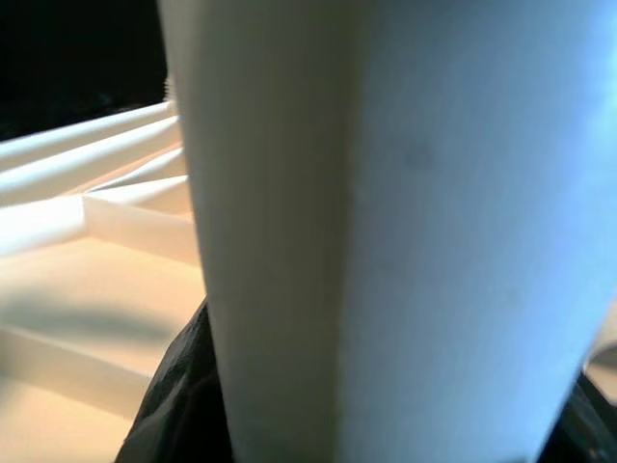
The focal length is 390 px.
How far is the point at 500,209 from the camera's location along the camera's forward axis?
0.159ft

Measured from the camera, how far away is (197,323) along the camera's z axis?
0.242 ft

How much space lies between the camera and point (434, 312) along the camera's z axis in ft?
0.173

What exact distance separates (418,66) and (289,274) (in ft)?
0.098

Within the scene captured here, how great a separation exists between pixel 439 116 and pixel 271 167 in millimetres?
21

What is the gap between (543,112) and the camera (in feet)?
0.147

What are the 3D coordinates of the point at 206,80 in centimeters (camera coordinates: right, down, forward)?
(-1.3, -1.9, 4.9)

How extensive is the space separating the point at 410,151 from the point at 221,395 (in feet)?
0.162

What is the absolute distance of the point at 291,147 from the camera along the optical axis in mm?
47

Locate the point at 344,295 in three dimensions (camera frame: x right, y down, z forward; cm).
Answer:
(0.5, 0.9, 5.2)

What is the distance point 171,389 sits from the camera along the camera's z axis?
64 mm

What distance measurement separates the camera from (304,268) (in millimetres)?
52

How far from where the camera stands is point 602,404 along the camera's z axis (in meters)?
0.061

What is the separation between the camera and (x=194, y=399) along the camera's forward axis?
0.202 feet

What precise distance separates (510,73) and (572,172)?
15 millimetres

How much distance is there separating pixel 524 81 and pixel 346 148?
0.021 metres

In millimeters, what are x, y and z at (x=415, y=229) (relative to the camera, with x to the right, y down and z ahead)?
(13, 0, 49)
